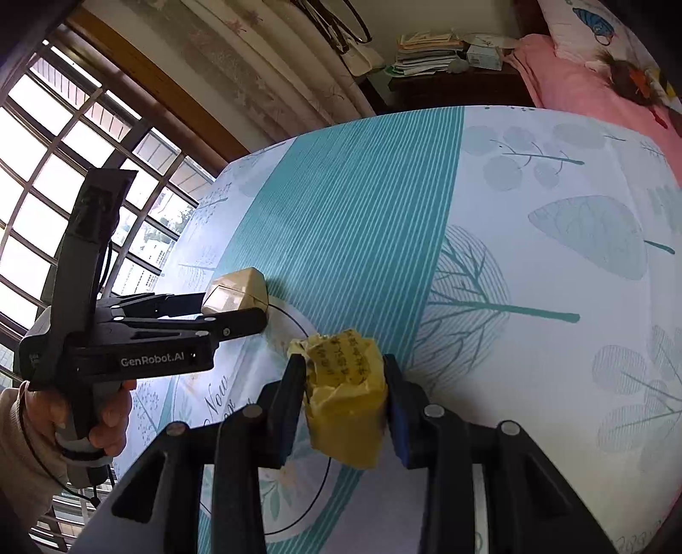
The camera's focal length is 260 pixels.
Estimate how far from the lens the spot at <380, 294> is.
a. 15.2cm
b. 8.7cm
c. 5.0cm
a
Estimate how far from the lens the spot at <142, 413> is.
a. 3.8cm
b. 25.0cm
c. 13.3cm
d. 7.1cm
b
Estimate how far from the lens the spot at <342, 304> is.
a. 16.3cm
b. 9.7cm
a
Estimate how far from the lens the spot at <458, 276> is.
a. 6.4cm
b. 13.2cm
b
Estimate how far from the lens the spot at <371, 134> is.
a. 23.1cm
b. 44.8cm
a
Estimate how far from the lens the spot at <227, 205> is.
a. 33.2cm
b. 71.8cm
a
